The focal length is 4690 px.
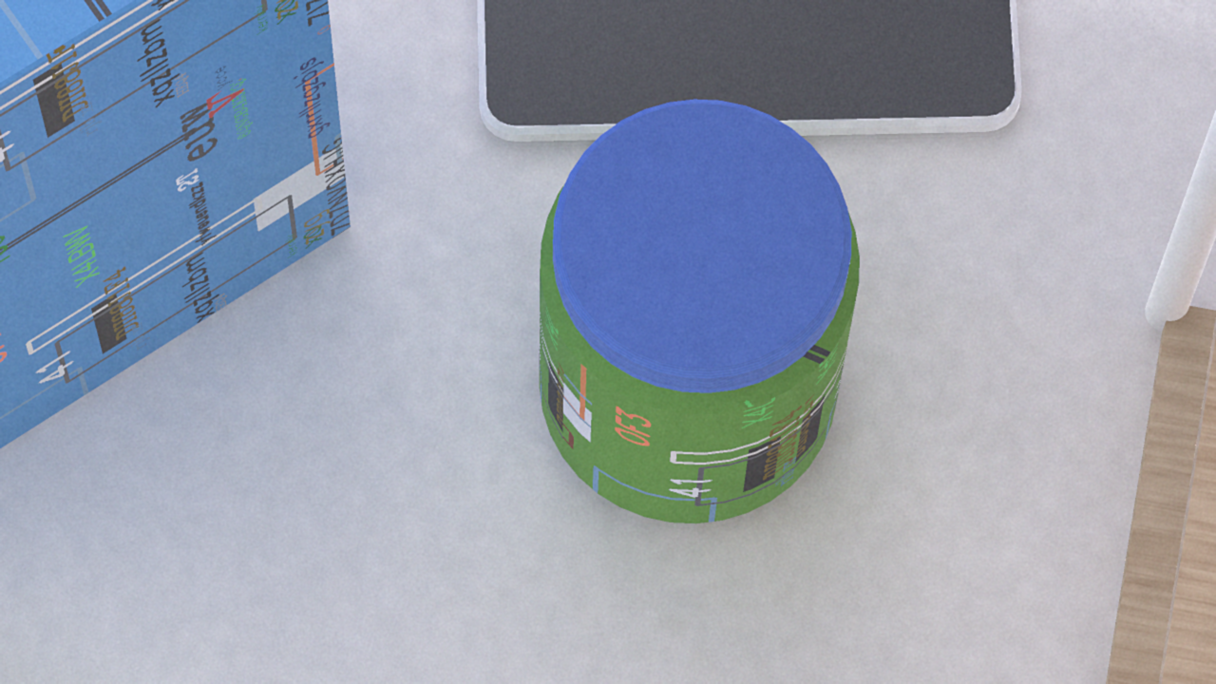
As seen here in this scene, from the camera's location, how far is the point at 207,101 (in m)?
1.157

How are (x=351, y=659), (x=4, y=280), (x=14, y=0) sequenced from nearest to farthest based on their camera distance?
(x=14, y=0), (x=4, y=280), (x=351, y=659)

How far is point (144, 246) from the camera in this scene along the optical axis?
3.978ft

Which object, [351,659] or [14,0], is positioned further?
[351,659]

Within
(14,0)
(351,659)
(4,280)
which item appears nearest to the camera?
(14,0)

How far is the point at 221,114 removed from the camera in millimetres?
1170

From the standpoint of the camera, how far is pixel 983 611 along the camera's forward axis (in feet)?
4.137

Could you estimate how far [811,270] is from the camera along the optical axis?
3.834 ft

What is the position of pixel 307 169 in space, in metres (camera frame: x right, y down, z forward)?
(-0.079, -0.045, 1.238)

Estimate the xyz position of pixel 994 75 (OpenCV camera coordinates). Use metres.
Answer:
(0.107, -0.074, 1.305)

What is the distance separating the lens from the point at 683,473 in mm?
1222

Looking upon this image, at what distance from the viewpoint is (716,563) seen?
4.148ft

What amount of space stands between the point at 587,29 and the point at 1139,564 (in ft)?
0.704

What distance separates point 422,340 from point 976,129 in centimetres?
16.5

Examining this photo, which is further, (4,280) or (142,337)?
(142,337)

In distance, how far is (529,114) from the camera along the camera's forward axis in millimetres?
1299

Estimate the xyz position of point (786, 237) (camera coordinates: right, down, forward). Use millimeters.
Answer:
(44, -26, 1172)

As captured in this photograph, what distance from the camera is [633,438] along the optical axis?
1205 millimetres

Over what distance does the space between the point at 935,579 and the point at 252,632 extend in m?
0.184

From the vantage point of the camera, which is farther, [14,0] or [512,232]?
[512,232]

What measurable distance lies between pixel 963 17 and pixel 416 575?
0.724ft

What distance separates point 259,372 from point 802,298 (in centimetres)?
18.5

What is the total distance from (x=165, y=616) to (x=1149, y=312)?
28.0 cm
